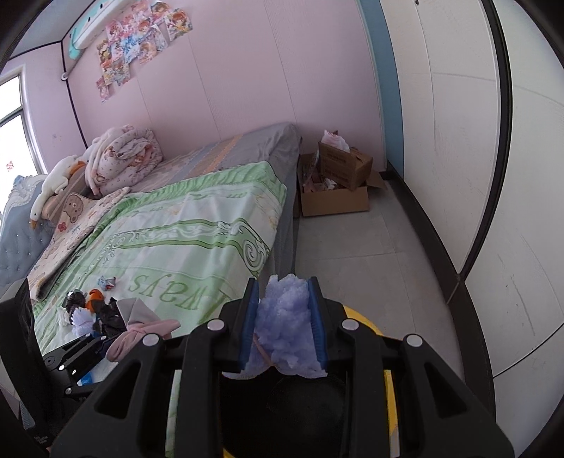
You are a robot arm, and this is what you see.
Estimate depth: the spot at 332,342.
~0.071 meters
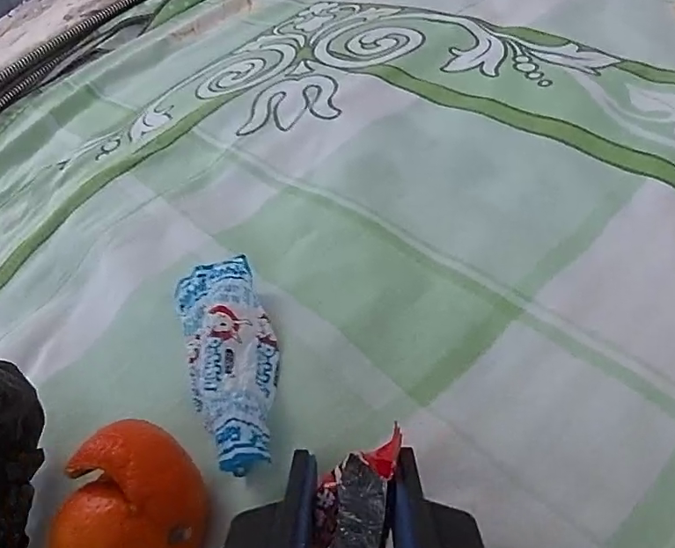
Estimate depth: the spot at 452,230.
~0.189 meters
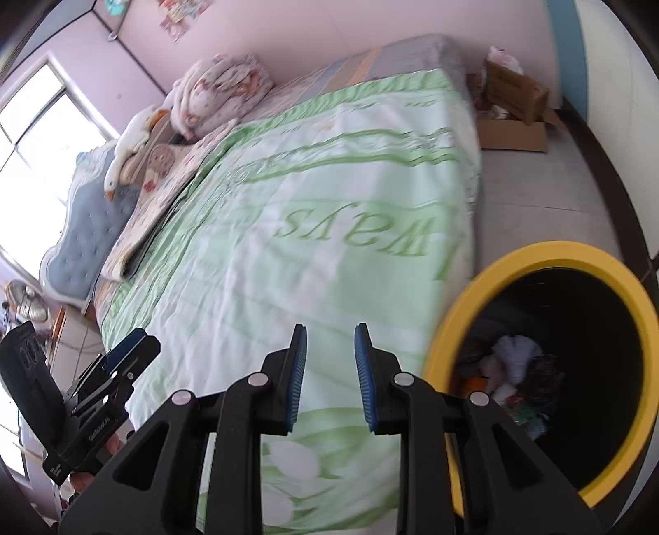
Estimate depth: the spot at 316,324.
~0.251 meters
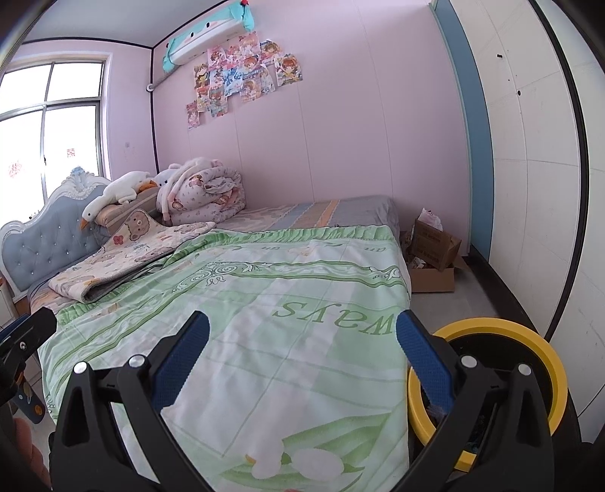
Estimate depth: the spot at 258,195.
~1.916 meters
